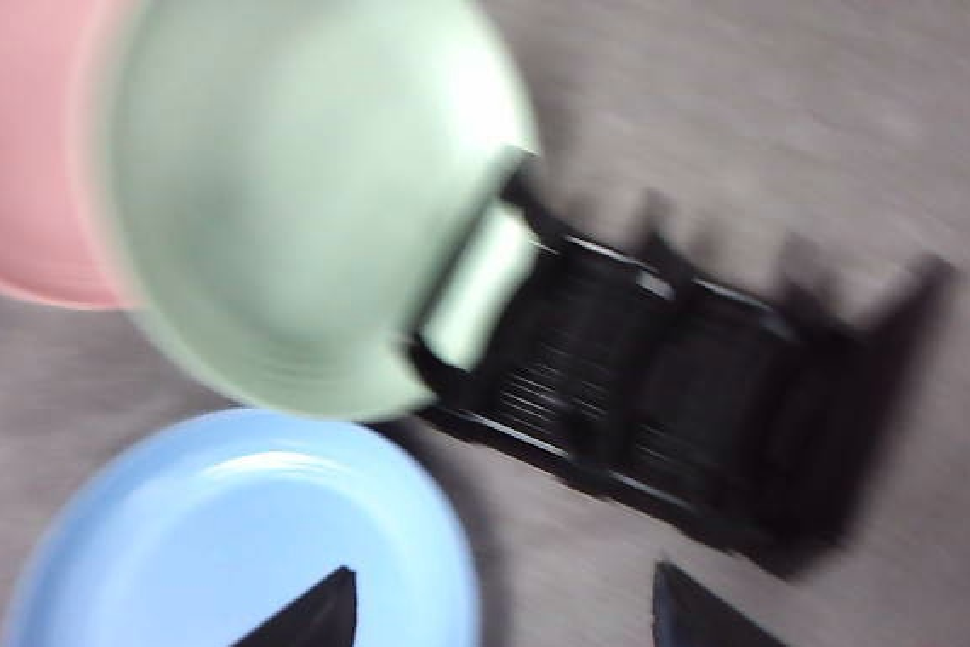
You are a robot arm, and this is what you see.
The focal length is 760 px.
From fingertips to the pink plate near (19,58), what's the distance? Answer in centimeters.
37.8 centimetres, roughly.
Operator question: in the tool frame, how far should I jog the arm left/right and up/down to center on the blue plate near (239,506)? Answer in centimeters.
Move 12.3 centimetres left and 10.3 centimetres down.
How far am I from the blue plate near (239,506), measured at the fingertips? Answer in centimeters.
26.9 centimetres, roughly.
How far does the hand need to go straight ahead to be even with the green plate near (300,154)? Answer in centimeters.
Looks like 23.6 centimetres.
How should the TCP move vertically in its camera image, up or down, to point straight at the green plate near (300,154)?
Up, in the image.
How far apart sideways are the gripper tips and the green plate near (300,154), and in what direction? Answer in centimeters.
Best guess: 8.4 centimetres left.
